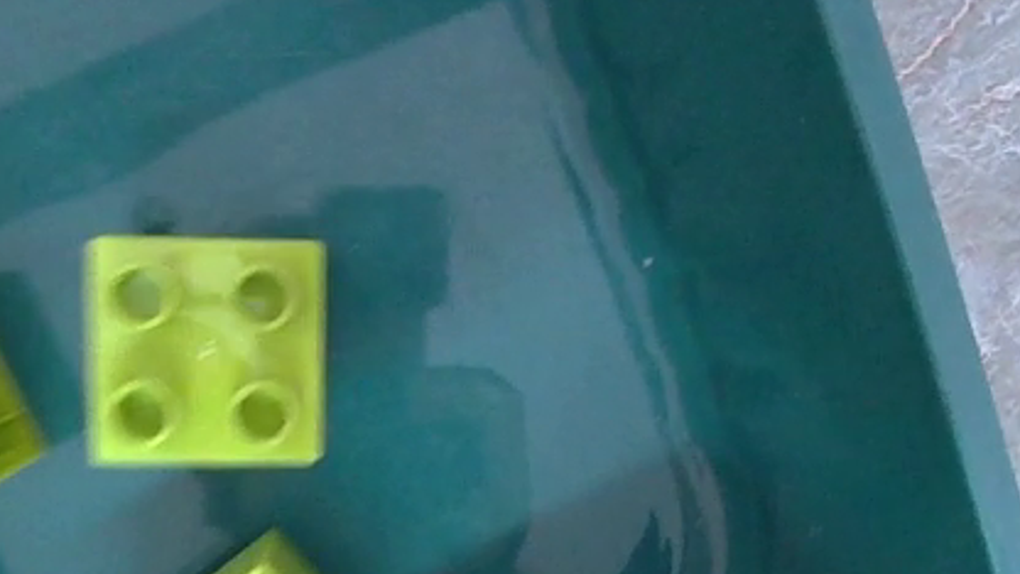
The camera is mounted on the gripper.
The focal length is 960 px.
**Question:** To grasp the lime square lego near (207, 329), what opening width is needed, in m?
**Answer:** Approximately 0.032 meters.

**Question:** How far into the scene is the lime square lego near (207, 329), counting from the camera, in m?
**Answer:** The camera is 0.133 meters from the lime square lego near (207, 329).

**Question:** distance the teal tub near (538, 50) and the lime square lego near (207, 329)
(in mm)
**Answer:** Straight line: 67 millimeters.

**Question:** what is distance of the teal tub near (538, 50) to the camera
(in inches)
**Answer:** The camera is 5.9 inches from the teal tub near (538, 50).

